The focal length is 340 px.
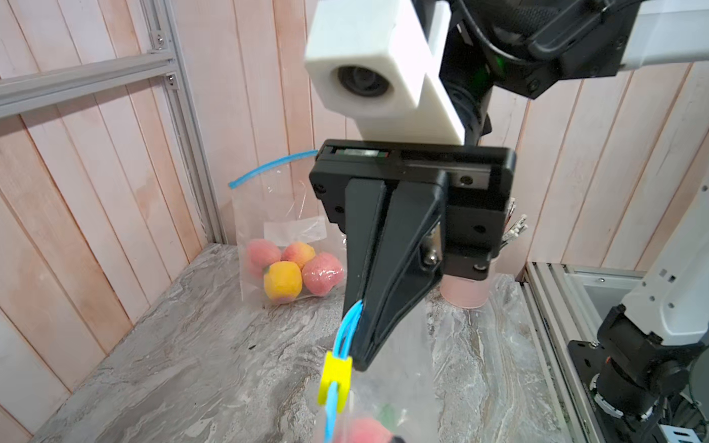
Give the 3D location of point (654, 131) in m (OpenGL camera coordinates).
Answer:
(0.503, 0.138, -0.600)

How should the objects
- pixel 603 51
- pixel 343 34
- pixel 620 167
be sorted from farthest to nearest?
1. pixel 620 167
2. pixel 603 51
3. pixel 343 34

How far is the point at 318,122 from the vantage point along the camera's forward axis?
67.9cm

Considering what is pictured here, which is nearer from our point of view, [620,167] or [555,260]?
[620,167]

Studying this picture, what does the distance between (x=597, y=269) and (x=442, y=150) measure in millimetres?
728

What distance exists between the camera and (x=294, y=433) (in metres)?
0.425

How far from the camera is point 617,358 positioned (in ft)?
1.342

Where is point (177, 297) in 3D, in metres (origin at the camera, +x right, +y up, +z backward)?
(-0.350, -0.142, -0.651)

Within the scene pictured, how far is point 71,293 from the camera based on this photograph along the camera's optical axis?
18.97 inches

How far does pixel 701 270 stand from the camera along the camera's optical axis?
344 mm

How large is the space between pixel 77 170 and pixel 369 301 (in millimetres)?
556

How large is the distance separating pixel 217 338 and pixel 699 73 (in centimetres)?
86.2

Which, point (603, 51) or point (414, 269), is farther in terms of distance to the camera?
point (603, 51)

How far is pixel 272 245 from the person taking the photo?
2.126ft

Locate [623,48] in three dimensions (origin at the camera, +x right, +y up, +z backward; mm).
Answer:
(150, 89, -204)

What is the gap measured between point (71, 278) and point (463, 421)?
1.936ft

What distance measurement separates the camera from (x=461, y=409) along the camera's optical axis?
45.3 centimetres

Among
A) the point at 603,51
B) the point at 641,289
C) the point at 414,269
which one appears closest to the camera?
the point at 414,269

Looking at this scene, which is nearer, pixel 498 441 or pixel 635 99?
pixel 498 441

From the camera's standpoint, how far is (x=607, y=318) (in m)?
0.428

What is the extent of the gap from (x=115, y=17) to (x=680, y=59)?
0.690 metres

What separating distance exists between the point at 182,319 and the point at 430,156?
1.951 ft

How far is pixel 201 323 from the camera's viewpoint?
23.30 inches
